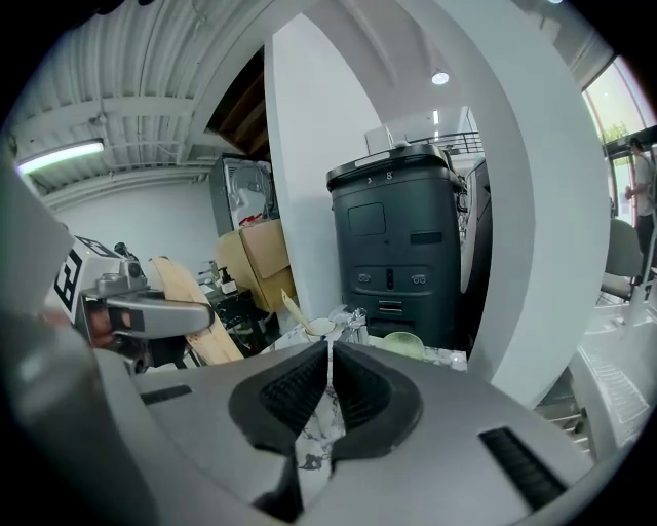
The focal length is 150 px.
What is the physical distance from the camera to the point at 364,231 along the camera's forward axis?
62.0 centimetres

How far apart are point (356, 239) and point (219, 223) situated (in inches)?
61.37

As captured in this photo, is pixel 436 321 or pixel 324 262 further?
pixel 324 262

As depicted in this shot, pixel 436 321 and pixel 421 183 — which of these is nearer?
pixel 421 183

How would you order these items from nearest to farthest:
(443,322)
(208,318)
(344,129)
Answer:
(208,318) → (443,322) → (344,129)

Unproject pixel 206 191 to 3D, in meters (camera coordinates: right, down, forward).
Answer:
(-2.391, -1.374, 2.365)

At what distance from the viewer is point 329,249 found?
3.140ft

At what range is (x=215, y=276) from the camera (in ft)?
3.190

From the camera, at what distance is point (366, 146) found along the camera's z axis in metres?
1.552

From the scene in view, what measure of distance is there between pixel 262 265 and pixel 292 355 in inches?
27.38

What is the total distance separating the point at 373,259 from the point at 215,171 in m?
1.756

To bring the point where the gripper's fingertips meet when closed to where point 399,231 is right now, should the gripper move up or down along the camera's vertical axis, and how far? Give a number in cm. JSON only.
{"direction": "up", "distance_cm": 16.9}

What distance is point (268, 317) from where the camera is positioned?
142.9 cm

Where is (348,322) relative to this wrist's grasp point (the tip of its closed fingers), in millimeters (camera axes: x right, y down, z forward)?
(40, 57, 169)

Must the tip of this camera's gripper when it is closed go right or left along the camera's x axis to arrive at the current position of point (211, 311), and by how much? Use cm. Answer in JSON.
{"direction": "left", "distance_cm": 10.4}

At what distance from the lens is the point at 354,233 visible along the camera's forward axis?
2.128 feet

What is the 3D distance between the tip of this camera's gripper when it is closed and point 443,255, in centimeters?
58.0

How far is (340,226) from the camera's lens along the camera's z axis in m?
0.695

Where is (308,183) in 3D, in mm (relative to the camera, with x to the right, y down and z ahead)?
(-123, -437, 793)

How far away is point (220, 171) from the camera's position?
1.167 meters

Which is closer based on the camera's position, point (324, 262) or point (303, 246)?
point (303, 246)

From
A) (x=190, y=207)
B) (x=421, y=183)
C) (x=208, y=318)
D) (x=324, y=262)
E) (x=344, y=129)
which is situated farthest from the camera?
(x=190, y=207)

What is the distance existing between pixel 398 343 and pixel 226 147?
286.9cm

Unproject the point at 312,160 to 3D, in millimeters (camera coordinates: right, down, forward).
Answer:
(-107, -598, 809)

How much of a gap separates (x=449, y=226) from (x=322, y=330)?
549mm

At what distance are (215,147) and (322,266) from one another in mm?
2566

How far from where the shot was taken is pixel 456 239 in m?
0.492
